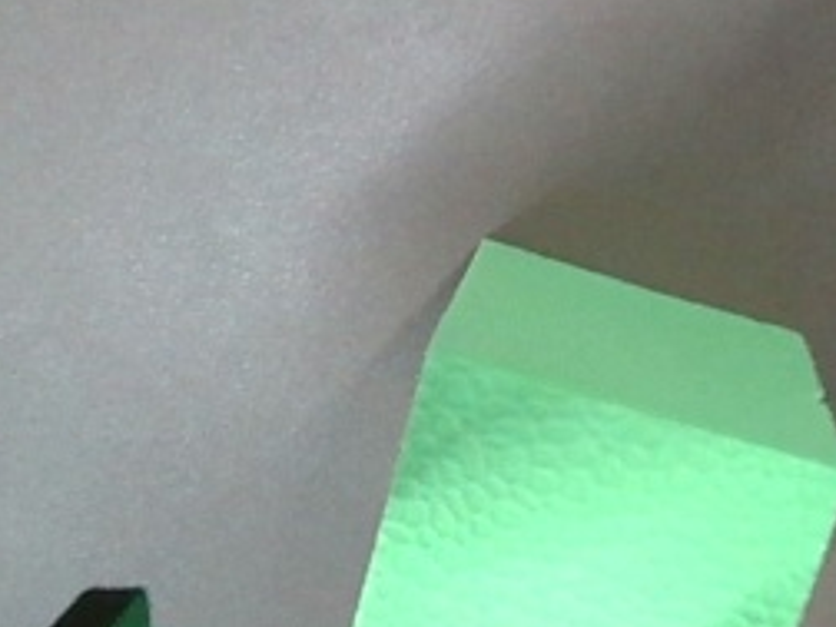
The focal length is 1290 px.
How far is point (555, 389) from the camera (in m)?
0.17
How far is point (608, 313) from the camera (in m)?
0.21
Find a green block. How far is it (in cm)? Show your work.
Pixel: (625, 472)
Edges: (397, 480), (804, 601)
Size in the image = √((804 − 397)² + (601 − 480)²) = 425 px
True size ≈ 6.0 cm
Distance from the camera = focal length × true size / size in the image = 1290 × 6.0 / 425 = 18.2 cm
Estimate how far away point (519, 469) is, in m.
0.18
